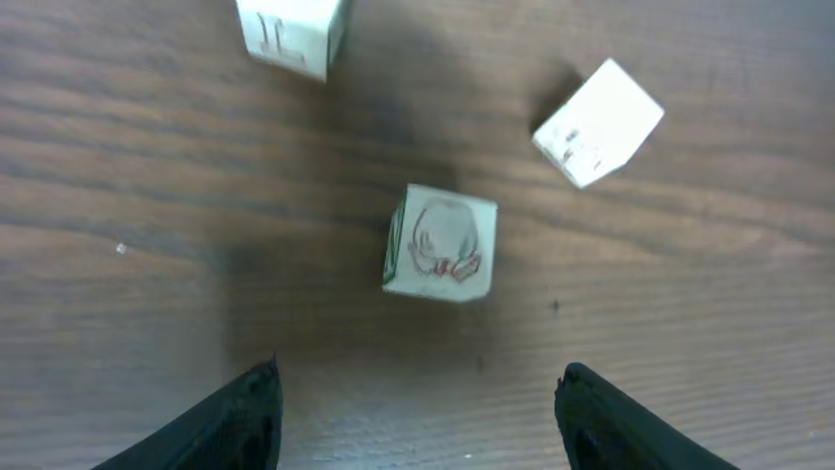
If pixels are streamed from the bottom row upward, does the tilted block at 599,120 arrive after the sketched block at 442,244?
yes
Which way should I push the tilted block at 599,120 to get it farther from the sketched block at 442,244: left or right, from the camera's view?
right
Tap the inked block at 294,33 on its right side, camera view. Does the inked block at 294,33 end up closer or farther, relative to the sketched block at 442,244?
farther
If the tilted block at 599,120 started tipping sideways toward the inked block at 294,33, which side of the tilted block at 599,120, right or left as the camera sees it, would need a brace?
left
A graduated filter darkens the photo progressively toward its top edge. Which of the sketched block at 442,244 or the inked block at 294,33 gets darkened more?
the inked block
